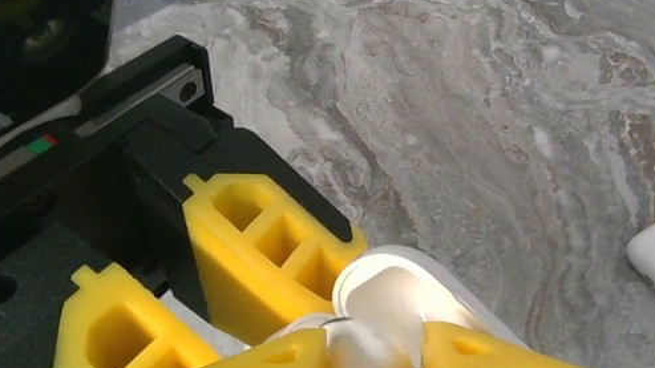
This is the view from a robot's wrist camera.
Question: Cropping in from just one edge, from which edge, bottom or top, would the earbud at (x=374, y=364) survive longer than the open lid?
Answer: top

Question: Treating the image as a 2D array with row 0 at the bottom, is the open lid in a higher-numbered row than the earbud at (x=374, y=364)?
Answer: yes

